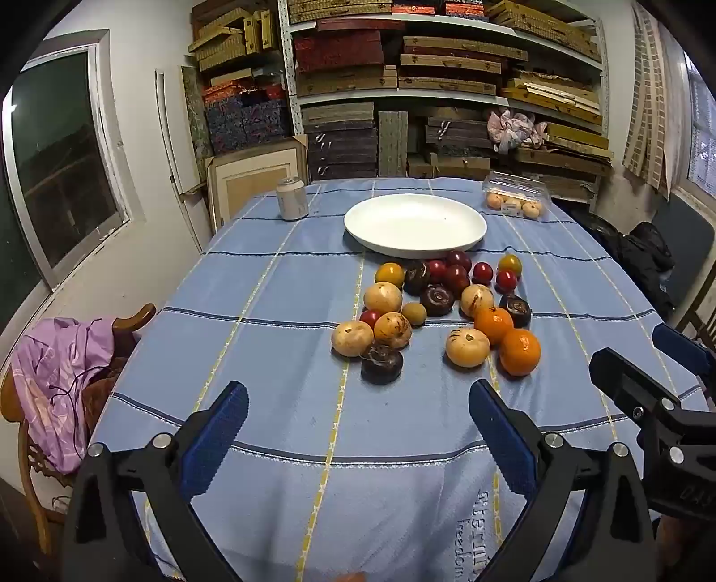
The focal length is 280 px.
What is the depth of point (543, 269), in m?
0.391
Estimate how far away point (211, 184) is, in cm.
137.9
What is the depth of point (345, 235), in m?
0.510
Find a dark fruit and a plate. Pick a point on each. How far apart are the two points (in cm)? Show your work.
Dark fruit: at (381, 362), depth: about 26.0 cm
Plate: at (396, 225), depth: about 52.3 cm
Gap across the image: about 21.8 cm
Depth gap = 52.3 - 26.0 = 26.3 cm
Straight-line distance = sqrt(gap across the image^2 + depth gap^2) = sqrt(21.8^2 + 26.3^2) = 34.2 cm
